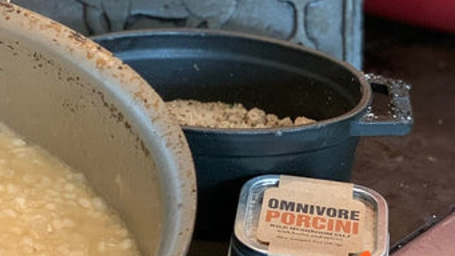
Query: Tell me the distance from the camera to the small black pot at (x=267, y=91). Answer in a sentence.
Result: The z-distance from the camera to the small black pot at (x=267, y=91) is 874 millimeters.
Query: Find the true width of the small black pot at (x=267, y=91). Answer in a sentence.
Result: The width across the small black pot at (x=267, y=91) works out to 87 millimeters.
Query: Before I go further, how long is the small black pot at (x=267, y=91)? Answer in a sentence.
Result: The longest side of the small black pot at (x=267, y=91) is approximately 135 millimeters.
